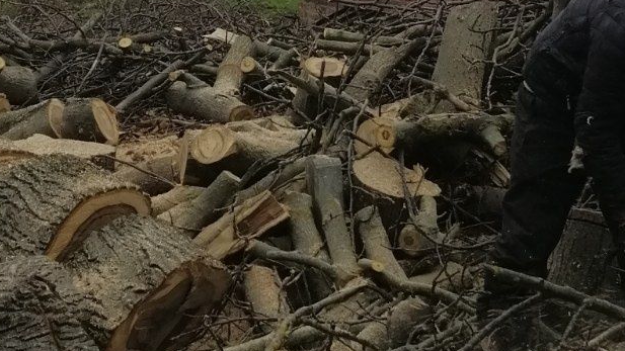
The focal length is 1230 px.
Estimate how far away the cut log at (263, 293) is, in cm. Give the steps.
Edge pixels: (254, 263), (274, 324)
Physical size ≈ 27.4 cm
Size in the image = sqrt((274 - 254)^2 + (324 - 263)^2) = 64 px
Depth = focal length * physical size / size in the image = 1230 * 27.4 / 64 = 526.6 cm
